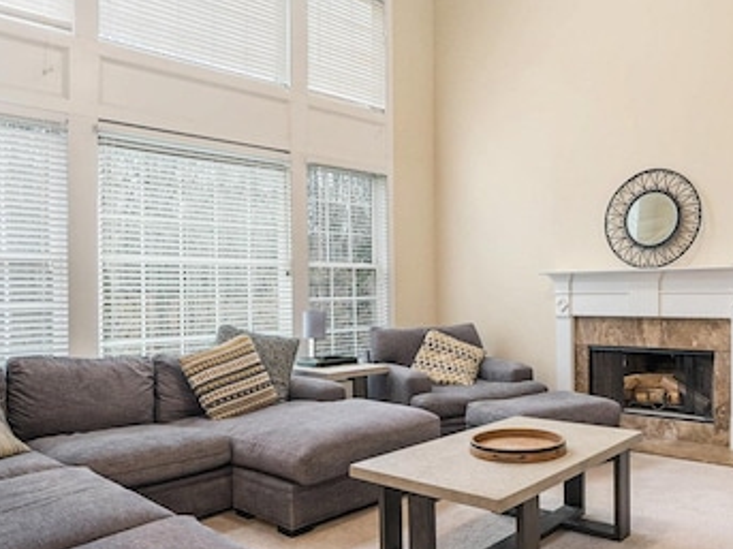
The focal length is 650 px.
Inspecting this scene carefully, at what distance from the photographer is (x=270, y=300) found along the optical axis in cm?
509

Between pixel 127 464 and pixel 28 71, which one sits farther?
pixel 28 71

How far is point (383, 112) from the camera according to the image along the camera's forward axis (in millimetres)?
5826

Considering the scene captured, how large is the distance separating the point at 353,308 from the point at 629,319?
7.45ft

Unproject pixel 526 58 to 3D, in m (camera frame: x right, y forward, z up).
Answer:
(1.40, 5.52, 1.87)

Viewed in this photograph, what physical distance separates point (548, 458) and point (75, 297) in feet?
9.77

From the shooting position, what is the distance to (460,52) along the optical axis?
6.06 m

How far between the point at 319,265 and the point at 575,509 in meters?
2.98

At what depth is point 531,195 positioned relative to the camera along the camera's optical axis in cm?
550

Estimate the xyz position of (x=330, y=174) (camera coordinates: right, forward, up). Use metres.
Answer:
(-0.27, 5.49, 0.83)

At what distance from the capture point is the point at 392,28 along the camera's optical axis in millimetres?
5898

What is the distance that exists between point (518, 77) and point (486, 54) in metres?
0.44

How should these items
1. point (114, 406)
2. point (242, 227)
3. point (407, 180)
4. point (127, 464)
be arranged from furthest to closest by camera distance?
point (407, 180)
point (242, 227)
point (114, 406)
point (127, 464)

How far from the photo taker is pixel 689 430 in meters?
4.48

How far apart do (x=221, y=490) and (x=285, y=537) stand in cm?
48

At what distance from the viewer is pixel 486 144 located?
5842 millimetres

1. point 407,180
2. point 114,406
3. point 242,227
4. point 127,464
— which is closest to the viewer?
point 127,464

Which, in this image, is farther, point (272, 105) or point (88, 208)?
point (272, 105)

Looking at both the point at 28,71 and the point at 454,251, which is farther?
the point at 454,251

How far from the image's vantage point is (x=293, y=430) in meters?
3.34

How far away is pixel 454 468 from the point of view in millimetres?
2513

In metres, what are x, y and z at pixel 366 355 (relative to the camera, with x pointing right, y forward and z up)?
(0.03, 5.57, -0.69)

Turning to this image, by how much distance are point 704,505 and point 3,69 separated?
4.50 meters
